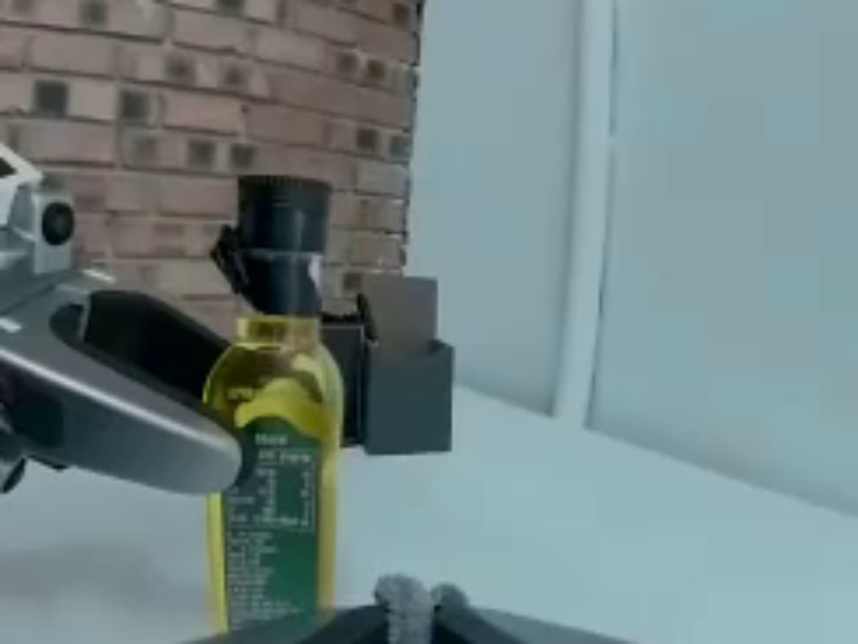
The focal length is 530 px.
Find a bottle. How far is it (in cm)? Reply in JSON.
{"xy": [274, 383], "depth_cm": 16.8}
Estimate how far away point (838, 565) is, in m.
0.292
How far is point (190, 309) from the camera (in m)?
0.726
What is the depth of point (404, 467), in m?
0.450
